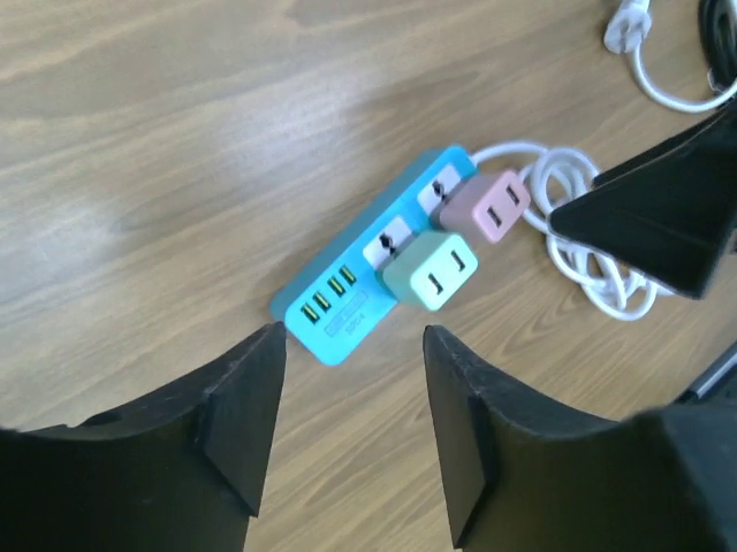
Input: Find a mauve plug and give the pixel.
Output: (486, 206)
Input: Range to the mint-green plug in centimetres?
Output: 23.4
